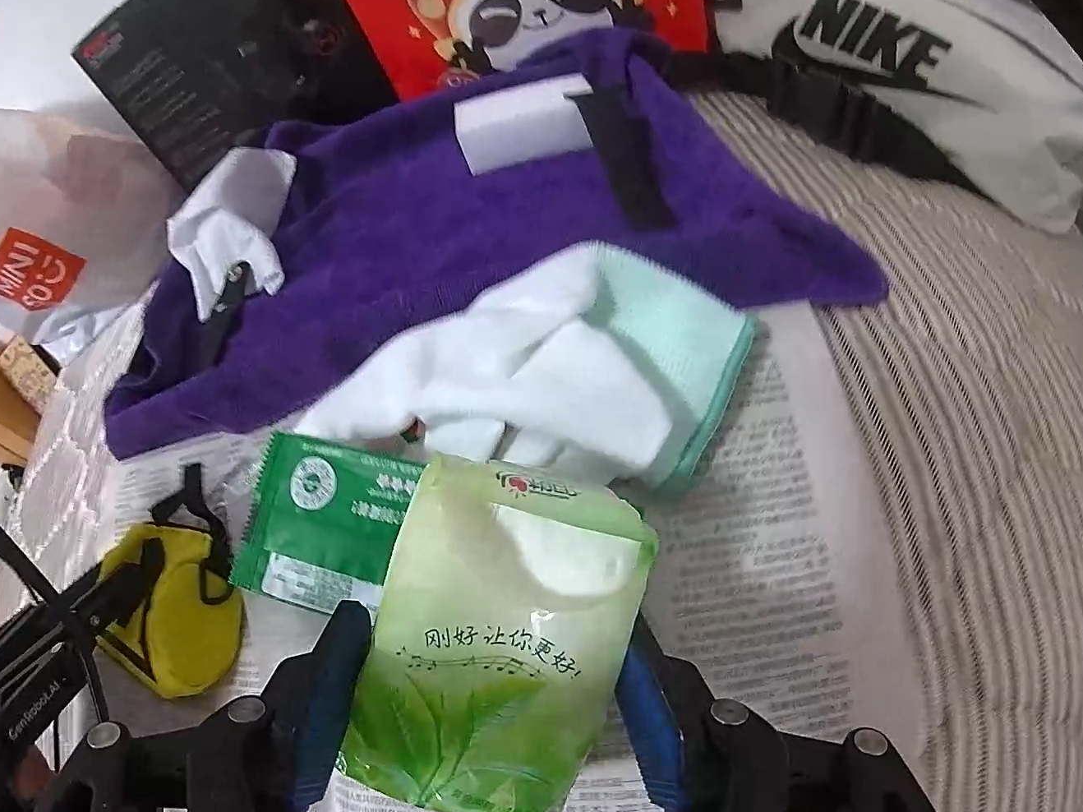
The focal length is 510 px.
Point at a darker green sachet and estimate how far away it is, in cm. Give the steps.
Position in the image: (314, 517)
Endpoints: (305, 608), (346, 447)
Apparent size = √((346 − 305)² + (608 − 447)²) = 166 px
Physical size ≈ 5.3 cm
Depth = focal length × physical size / apparent size = 510 × 5.3 / 166 = 16.3 cm
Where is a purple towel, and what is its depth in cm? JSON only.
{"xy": [445, 213], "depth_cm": 24.0}
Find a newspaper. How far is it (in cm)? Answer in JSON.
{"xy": [766, 583], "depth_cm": 13.0}
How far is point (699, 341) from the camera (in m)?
0.145
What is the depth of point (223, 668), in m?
0.170
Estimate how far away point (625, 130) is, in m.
0.205
